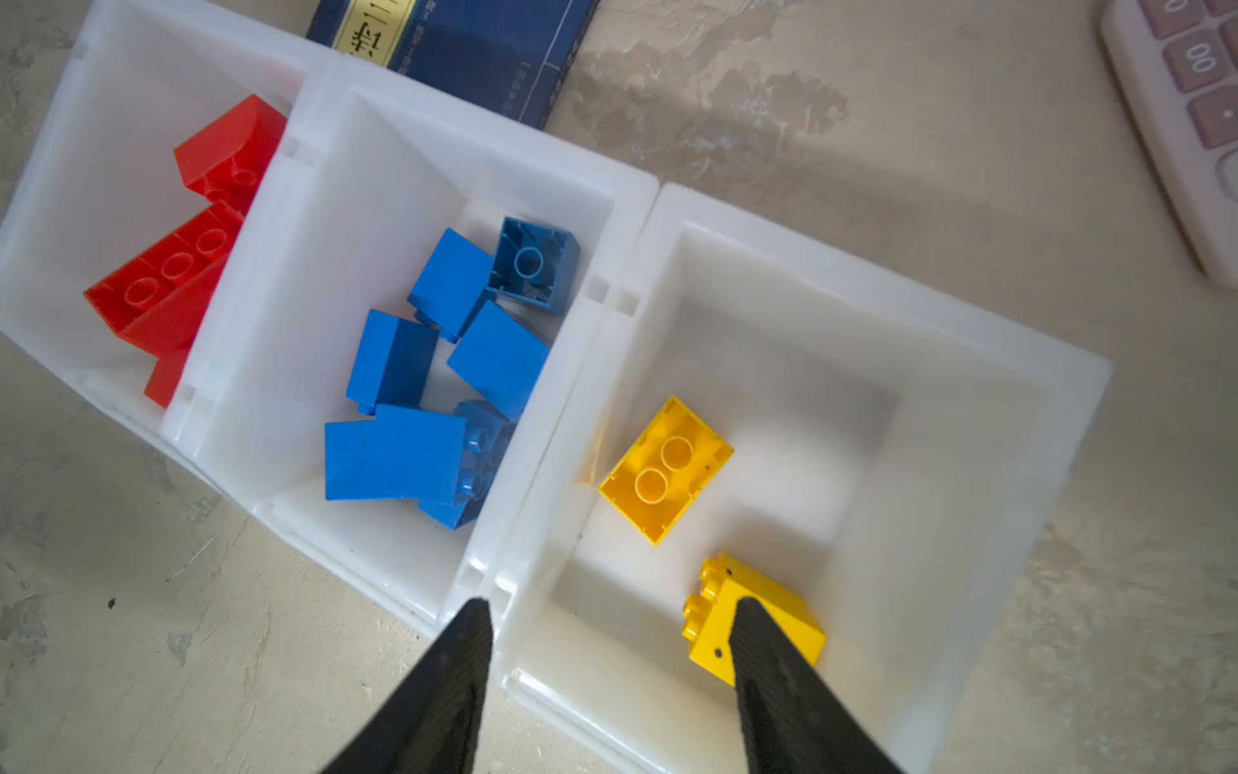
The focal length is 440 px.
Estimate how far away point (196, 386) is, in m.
0.15
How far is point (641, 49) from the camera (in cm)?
21.5
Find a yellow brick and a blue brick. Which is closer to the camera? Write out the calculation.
Yellow brick: pixel (677, 455), depth ≈ 17.6 cm
Blue brick: pixel (449, 294), depth ≈ 20.4 cm
Compare the depths: 17.6 < 20.4
Closer: yellow brick
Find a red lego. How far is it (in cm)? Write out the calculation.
Location: (225, 154)
Endpoints: (204, 195), (250, 96)
Span in pixels = sqrt((250 - 204)^2 + (195 - 96)^2) = 109 px
Real span ≈ 4.7 cm
Depth = focal length * real span / span in pixels = 440 * 4.7 / 109 = 19.0 cm
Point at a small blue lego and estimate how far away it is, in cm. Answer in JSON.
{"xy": [539, 253], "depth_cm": 19.2}
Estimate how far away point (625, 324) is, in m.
0.12
